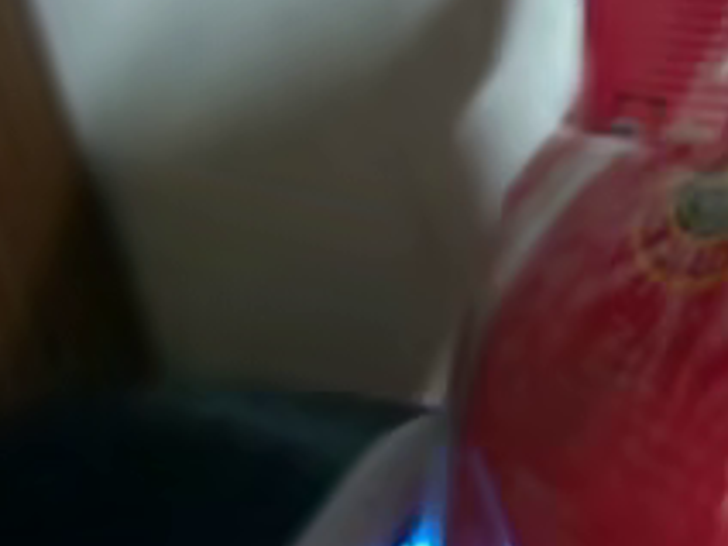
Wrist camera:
Question: depth of point column 715, row 396
Answer: Approximately 0.085 m

Question: Of point column 214, row 434 and point column 324, row 80, which has the smaller depth?
Answer: Point column 214, row 434

Question: What distance is point column 386, row 317 from the camera at?
Answer: Approximately 0.214 m

Question: Which one is deeper in the image, point column 602, row 29 or point column 389, row 376?
Answer: Point column 389, row 376

Question: What's the depth to point column 681, row 451?
Answer: Approximately 0.083 m

Question: How far do you reckon point column 324, row 80 is from point column 715, row 396?
Answer: Approximately 0.123 m

Question: Point column 602, row 29 to point column 386, row 317, how far?
Answer: Approximately 0.072 m

